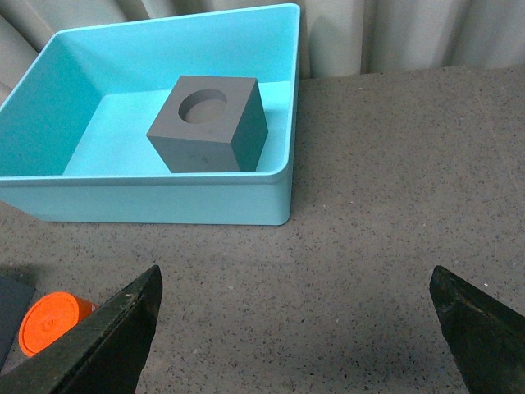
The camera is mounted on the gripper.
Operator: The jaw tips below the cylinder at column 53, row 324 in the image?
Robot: no
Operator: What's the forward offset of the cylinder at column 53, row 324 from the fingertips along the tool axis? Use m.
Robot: 0.078 metres
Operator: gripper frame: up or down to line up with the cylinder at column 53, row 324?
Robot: down
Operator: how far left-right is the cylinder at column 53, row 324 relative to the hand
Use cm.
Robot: left by 15.7 centimetres
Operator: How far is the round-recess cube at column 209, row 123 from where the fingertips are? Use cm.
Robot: 23.5 centimetres
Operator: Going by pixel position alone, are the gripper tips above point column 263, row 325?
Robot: yes
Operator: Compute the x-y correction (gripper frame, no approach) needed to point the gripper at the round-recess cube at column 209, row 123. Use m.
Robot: left by 0.059 metres, then down by 0.021 metres
